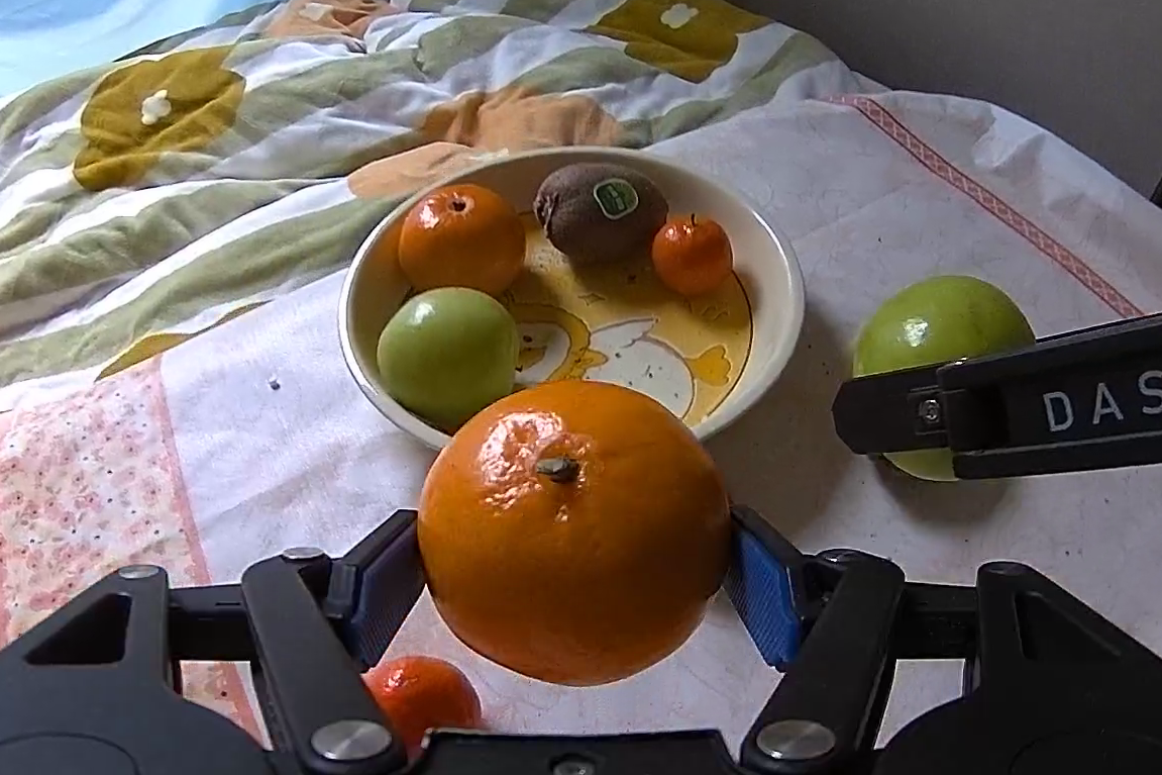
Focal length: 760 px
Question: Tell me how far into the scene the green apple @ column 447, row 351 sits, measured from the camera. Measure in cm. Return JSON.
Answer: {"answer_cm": 27.2}

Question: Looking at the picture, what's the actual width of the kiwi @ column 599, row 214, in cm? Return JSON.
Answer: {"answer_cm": 6.2}

